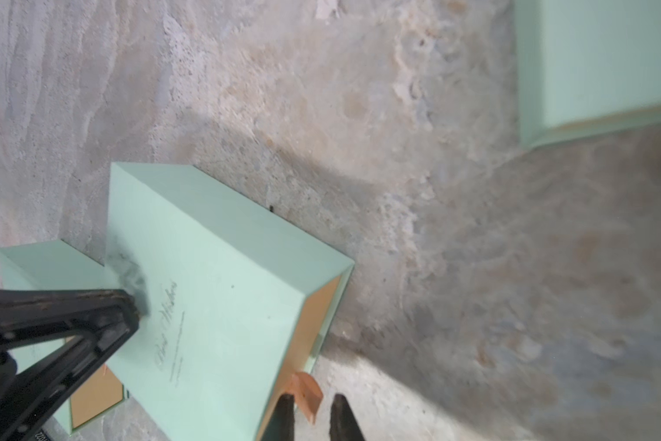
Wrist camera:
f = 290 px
Distance and direction, both horizontal and vertical, from the gripper's aim to the box located at (236, 284)? Answer in a sentence. Move the gripper 25 mm to the left and 37 mm up.
how far do I still have to push forward to be even with the box located at (236, 284)
Tell me briefly. 13 mm in the pointing direction.
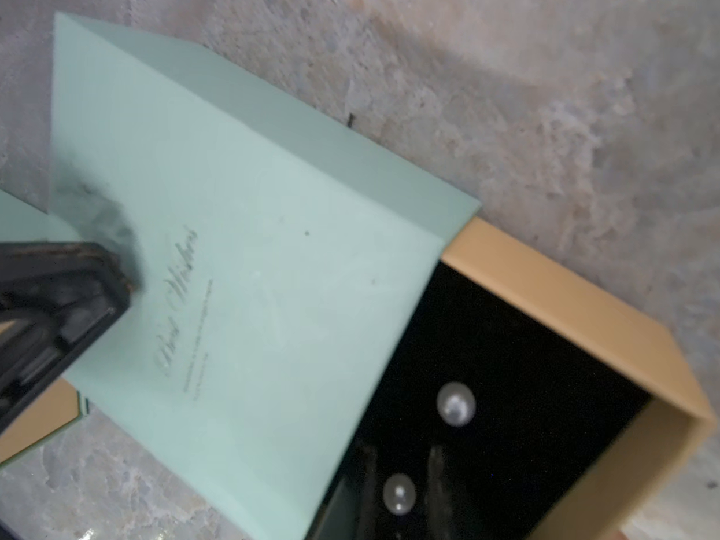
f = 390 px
Distance and direction, both horizontal and vertical, from the gripper's aim to the mint-green cardboard sleeve located at (280, 234)? Answer in a sentence. Move the gripper 25 mm to the left and 56 mm up.
how far do I still have to push forward to be even with the mint-green cardboard sleeve located at (280, 234)
Tell me briefly. 7 mm in the pointing direction.
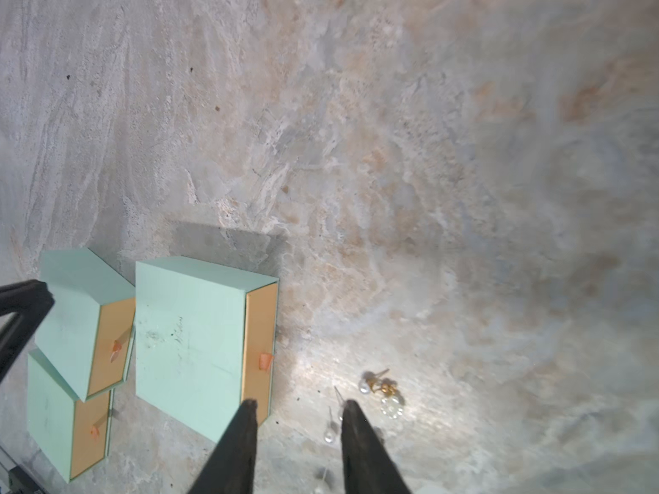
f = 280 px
how far do I still have to push forward to be even with the box located at (205, 305)
Tell me briefly. 72 mm in the pointing direction.
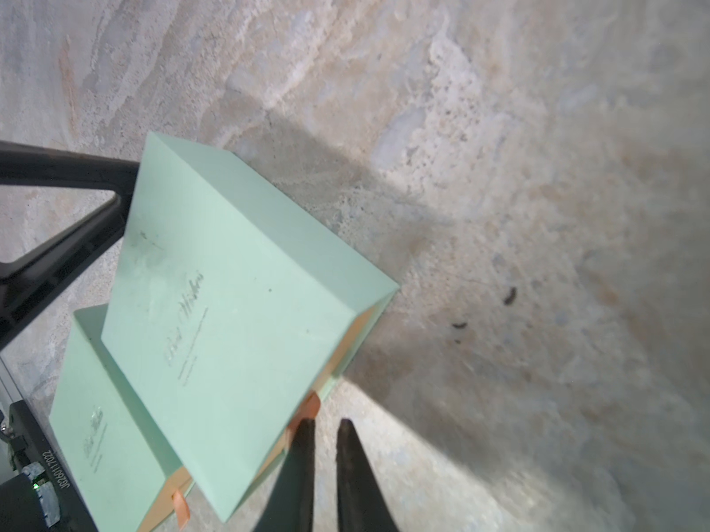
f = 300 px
how far do I still have to push forward to be even with the box located at (248, 303)
Tell me briefly. 11 mm in the pointing direction.
